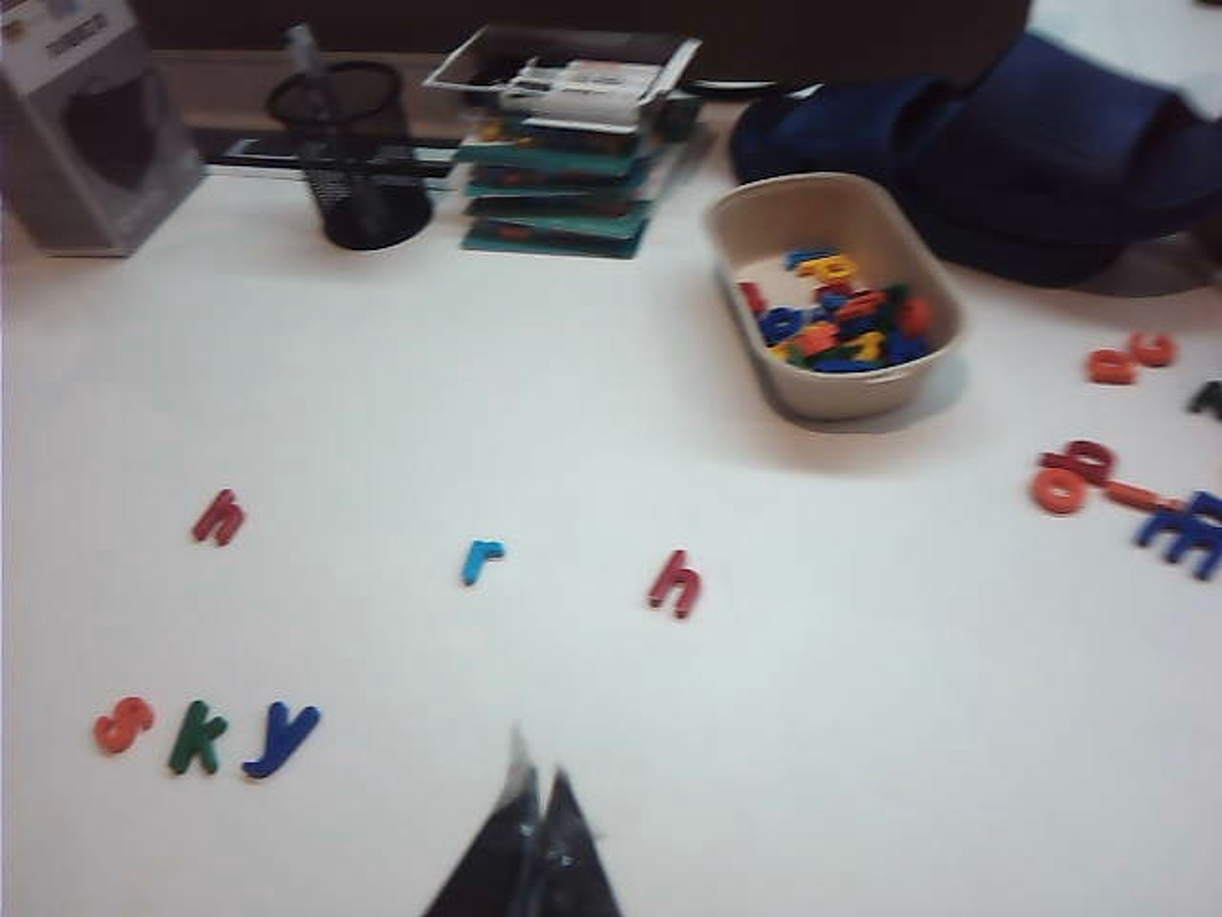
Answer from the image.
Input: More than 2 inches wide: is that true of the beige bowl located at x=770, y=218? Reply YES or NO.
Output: YES
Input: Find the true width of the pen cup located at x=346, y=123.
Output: 8 centimeters
